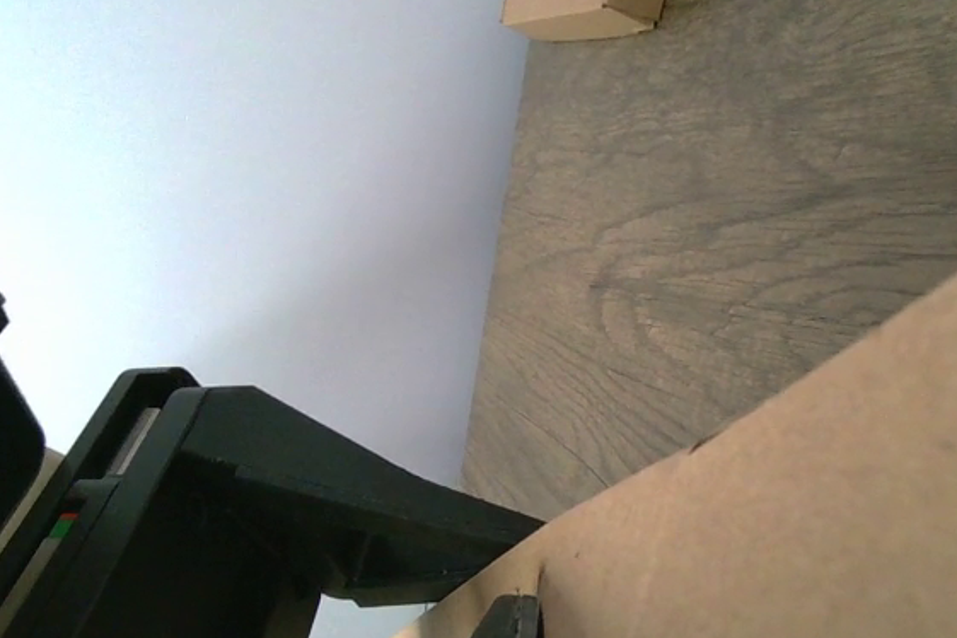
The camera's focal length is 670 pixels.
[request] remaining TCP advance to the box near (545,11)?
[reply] About 15.7 in.
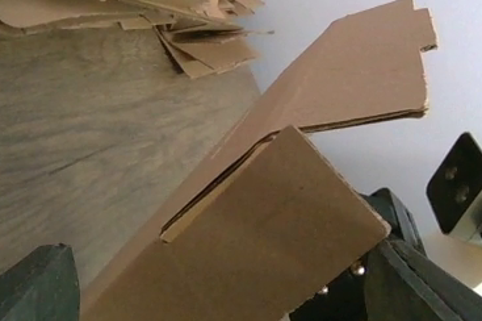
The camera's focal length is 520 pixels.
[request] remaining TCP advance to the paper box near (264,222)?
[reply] About 0.6 in.
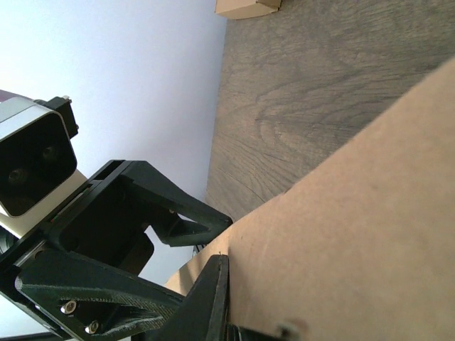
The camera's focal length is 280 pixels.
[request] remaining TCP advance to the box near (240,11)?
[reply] About 15.5 in.
